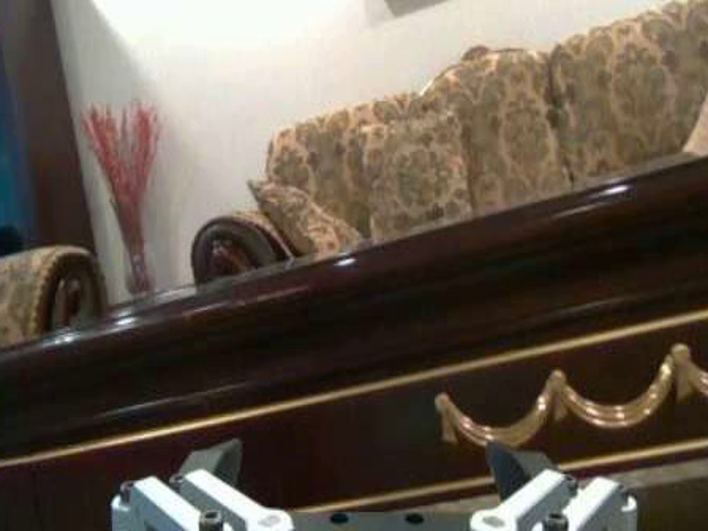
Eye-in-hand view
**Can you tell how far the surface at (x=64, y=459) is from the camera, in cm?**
60.0 cm.

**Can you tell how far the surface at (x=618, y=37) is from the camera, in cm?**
208.1 cm.

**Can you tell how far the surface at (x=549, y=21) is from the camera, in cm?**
240.8 cm.

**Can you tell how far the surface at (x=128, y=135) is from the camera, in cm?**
267.1 cm.

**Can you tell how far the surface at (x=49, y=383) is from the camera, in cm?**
58.4 cm.

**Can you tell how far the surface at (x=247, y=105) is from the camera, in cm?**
264.8 cm.

